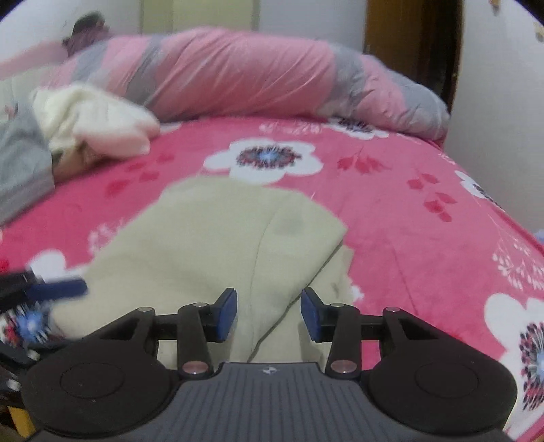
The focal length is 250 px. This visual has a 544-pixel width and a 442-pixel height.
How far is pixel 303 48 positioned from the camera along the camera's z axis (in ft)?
2.086

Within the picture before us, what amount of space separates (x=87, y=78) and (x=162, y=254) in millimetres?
807

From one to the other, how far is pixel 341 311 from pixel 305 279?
0.111 meters

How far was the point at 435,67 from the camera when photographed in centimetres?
177.3

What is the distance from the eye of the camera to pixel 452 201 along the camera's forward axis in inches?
17.02

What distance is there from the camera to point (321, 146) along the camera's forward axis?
605 millimetres

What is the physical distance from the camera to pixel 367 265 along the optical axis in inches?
11.24

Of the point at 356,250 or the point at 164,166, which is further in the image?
the point at 164,166

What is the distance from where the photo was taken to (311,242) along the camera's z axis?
0.226 metres

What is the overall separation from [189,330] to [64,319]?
0.537 feet

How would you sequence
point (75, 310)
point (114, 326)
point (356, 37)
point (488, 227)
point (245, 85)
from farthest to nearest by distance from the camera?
point (356, 37), point (245, 85), point (488, 227), point (75, 310), point (114, 326)

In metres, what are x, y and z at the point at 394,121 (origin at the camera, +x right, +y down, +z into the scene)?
(0.445, -0.401, 0.783)

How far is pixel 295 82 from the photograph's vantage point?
671mm

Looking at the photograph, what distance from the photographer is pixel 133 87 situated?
2.049 ft

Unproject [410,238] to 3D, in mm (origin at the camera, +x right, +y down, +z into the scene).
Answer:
(204, 8, 335)

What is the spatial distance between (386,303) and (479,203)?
0.423 metres

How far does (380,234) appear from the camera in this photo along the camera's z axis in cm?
33.9

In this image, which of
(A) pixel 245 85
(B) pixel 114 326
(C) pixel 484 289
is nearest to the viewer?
(B) pixel 114 326

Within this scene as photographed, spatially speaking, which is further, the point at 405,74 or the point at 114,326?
the point at 405,74

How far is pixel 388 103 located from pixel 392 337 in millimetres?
930

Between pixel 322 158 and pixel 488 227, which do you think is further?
pixel 322 158

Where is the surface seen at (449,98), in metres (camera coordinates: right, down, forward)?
(1.426, -1.080, 1.462)

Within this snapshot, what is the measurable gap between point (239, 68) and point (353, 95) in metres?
0.387
